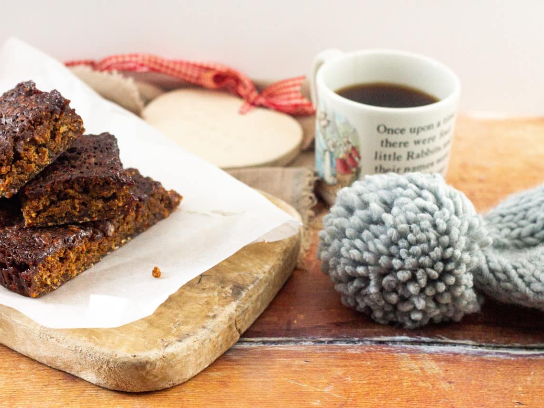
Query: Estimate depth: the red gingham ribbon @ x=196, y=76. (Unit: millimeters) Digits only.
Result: 678
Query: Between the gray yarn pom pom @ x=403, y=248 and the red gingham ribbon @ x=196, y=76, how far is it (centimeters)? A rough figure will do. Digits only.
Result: 28
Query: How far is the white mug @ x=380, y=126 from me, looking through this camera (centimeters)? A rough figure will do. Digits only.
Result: 51
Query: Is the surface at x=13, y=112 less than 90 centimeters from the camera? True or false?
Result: true
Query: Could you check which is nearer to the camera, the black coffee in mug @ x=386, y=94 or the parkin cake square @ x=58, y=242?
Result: parkin cake square
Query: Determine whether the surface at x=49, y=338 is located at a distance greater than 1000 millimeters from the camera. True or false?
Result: false
